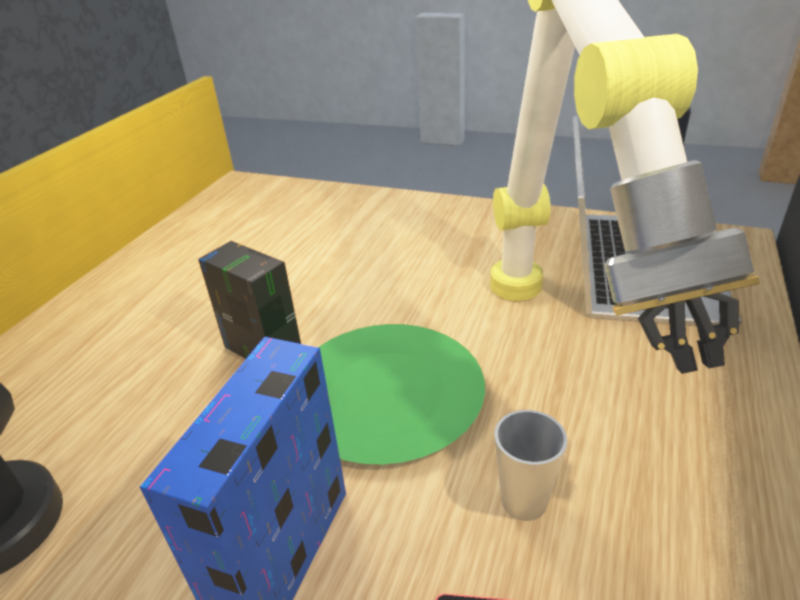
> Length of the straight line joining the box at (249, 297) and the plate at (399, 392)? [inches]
8.9
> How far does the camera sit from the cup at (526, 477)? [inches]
22.4
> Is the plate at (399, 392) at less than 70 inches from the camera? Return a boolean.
true
